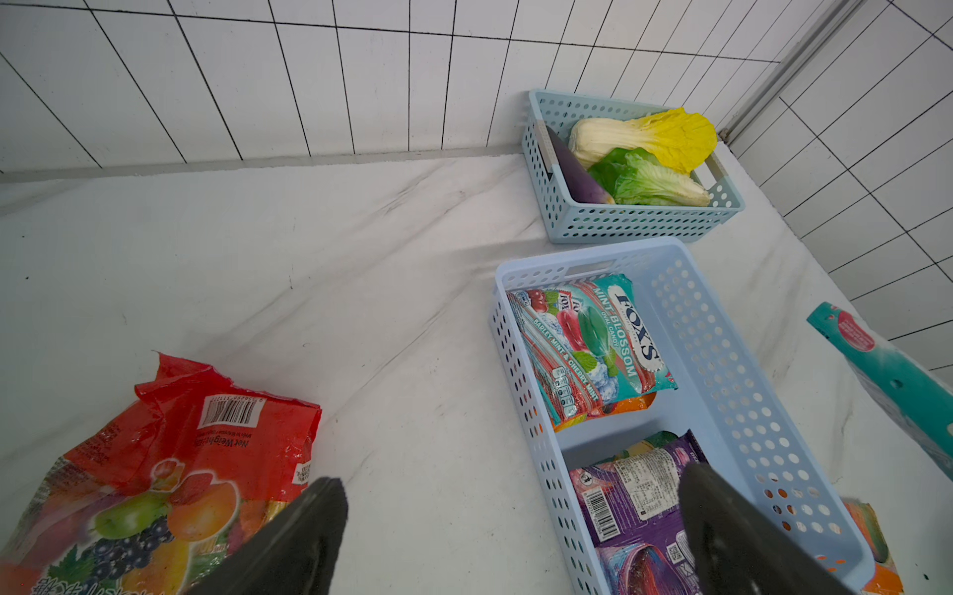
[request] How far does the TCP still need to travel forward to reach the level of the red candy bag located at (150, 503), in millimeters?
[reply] Roughly 69mm
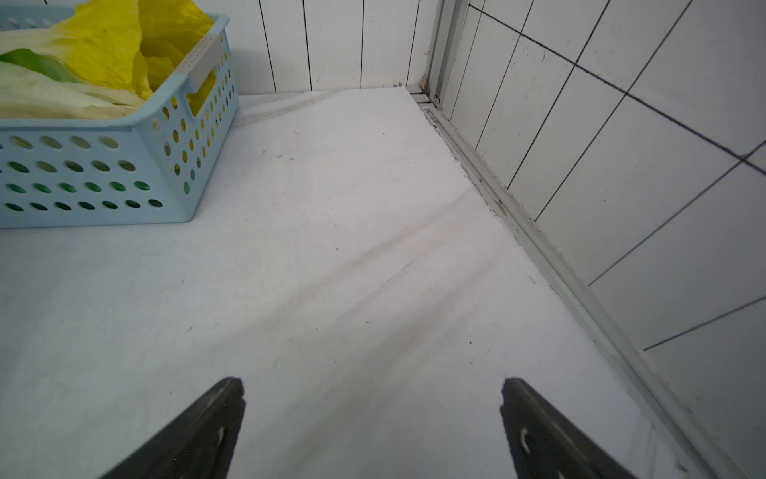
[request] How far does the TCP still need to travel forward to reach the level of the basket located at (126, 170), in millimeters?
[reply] Roughly 107mm
